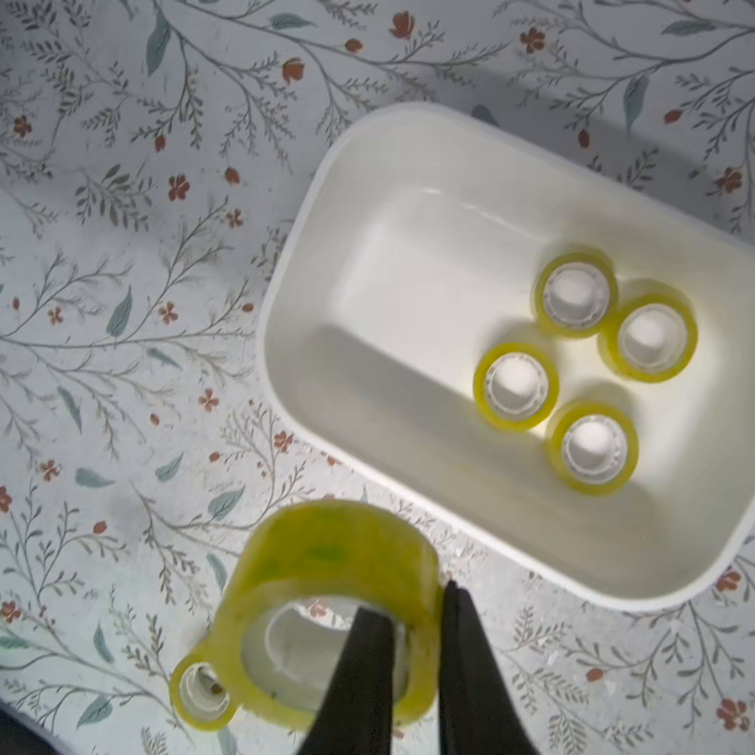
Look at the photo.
How wide is the yellow roll at [576, 284], so I know how far to open the claw, in centimeters? Leave out the unit.

4.5

At what distance from the camera does the yellow-tinted tape roll at [660, 302] appear, in centimeters? Leave out the unit.

23.2

I need the width of the yellow-tinted tape roll at [660, 302]. (Unit: centimeters) Leave out the unit.

4.7

What is the distance between the yellow-tinted tape roll at [660, 302] and the yellow roll at [576, 284], measured point to point, in centimeters? Leave out the unit.

4.5

